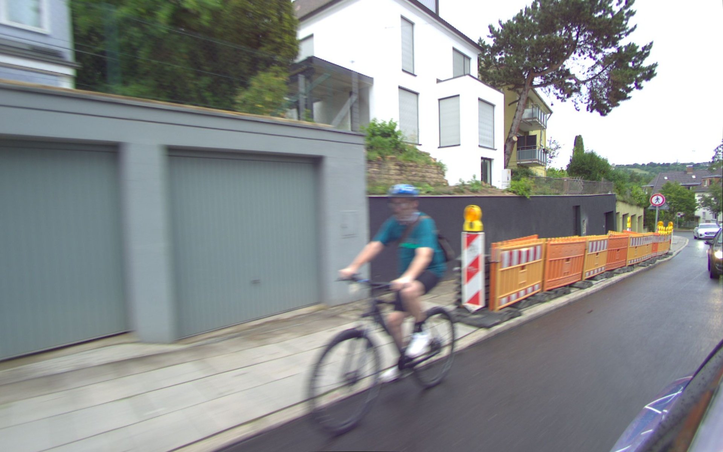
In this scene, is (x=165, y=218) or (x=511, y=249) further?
(x=511, y=249)

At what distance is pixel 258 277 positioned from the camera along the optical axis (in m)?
5.72

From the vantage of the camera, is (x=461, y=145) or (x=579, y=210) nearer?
(x=579, y=210)

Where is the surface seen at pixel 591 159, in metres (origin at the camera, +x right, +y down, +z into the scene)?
(13.99, -3.60, 22.31)

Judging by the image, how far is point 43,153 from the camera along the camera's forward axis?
401 centimetres

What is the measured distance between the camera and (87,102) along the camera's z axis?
4062mm

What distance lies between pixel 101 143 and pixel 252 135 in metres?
1.81

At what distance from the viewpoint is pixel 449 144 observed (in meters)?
18.7

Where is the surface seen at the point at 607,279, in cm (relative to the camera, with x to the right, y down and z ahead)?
(636, 142, 949)

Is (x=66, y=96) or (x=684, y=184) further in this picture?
(x=684, y=184)

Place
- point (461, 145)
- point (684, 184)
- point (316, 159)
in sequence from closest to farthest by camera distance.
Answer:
point (316, 159) < point (461, 145) < point (684, 184)

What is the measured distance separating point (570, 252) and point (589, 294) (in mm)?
965

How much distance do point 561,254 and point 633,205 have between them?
25.1 m

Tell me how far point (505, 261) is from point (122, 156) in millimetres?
5384

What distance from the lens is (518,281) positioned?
245 inches

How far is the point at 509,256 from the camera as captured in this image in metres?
5.84

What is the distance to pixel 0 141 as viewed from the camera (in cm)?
376

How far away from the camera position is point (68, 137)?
3.95 metres

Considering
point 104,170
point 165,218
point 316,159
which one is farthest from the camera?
point 316,159

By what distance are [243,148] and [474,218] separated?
618 centimetres

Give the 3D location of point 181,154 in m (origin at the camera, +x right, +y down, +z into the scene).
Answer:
(-2.31, -0.85, 4.95)

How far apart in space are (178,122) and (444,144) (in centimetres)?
1577

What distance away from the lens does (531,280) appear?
6.63m
